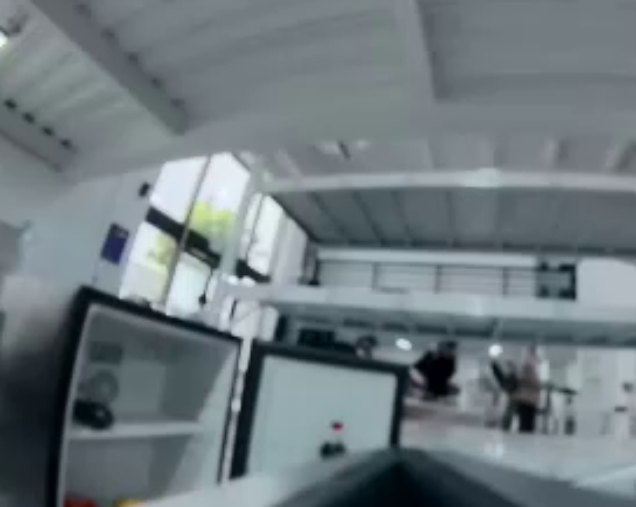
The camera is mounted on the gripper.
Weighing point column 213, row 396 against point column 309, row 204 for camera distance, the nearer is point column 213, row 396.
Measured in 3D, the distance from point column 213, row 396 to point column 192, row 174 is 5.10 m.
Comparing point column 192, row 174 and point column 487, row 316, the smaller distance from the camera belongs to point column 487, row 316.
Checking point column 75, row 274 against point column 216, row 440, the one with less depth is point column 216, row 440.
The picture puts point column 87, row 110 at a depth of 2.90 m.
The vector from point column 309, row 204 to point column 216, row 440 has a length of 0.99 m.
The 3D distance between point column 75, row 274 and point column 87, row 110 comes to 1.83 m.
